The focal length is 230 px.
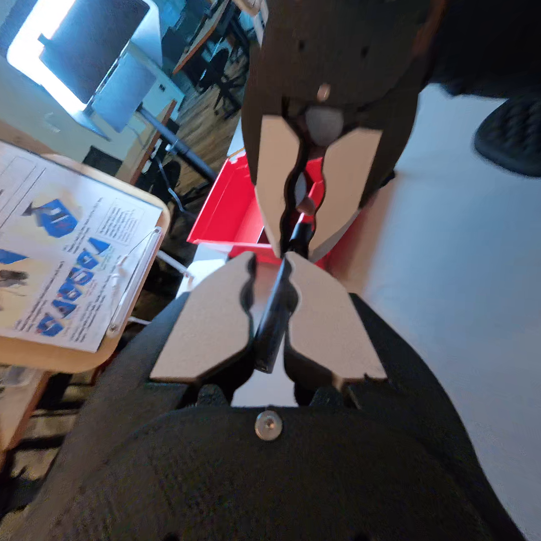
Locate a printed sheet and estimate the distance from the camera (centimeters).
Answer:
[58, 263], 37.0 centimeters

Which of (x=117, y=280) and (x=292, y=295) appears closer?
(x=292, y=295)

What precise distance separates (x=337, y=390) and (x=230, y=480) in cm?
3.3

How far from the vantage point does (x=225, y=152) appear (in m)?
2.712

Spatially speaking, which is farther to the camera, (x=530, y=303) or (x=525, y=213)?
(x=525, y=213)

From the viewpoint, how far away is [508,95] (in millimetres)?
191

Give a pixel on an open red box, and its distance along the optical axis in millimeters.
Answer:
(228, 210), 536 millimeters

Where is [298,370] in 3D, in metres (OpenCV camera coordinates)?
(0.009, 0.031, 0.071)

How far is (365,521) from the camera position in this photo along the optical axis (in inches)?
1.50

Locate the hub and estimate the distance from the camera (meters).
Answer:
[272,316], 0.125 meters

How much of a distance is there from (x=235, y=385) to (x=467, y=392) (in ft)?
0.837

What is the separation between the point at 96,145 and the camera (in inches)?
156.79

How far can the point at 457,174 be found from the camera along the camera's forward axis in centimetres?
30.1

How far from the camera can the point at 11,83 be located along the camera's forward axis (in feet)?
10.733

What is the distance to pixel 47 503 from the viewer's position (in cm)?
4.2

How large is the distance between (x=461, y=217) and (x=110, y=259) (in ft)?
1.763

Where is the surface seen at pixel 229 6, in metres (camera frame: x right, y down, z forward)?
(-0.467, -2.993, 2.569)

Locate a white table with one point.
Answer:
[453, 263]

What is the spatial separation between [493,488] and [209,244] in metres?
0.458

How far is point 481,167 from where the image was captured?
286 mm

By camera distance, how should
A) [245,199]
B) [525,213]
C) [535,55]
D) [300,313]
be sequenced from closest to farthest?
1. [300,313]
2. [535,55]
3. [525,213]
4. [245,199]
